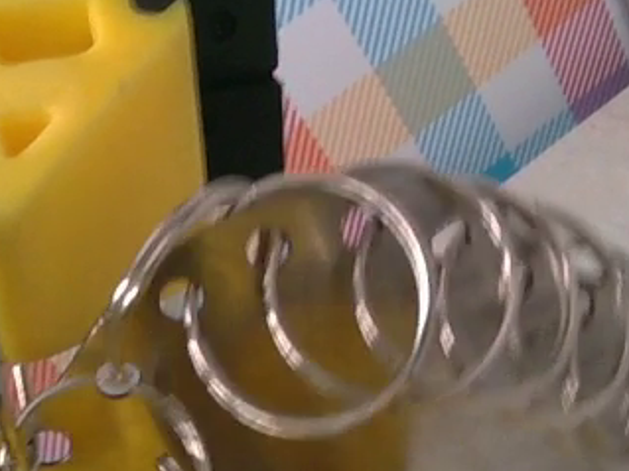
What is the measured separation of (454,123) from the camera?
0.840 m

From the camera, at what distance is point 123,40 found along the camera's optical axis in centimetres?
8.0

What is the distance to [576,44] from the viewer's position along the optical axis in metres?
0.863

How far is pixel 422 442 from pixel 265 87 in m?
0.082

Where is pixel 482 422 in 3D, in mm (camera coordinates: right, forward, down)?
(20, 91, 22)

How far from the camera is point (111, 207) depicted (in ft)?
0.249

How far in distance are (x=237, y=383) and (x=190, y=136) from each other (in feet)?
0.092

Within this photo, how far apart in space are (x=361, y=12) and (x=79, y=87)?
72.3cm

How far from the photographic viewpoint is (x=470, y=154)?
0.860 m

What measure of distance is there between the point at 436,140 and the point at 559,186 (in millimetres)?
148

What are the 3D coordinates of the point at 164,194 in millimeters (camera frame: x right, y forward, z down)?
(-16, 84, -4)

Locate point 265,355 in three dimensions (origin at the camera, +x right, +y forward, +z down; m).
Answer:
(-0.005, 0.082, 0.013)

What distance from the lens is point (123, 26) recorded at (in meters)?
0.082

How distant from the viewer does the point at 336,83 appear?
77.9cm

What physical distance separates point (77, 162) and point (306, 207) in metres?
0.024

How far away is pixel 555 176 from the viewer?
766 mm

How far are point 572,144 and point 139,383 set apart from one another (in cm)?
77.8

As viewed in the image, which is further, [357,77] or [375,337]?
[357,77]

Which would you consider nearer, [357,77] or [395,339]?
[395,339]

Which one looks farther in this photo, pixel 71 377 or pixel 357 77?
pixel 357 77

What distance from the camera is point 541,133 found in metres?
0.884
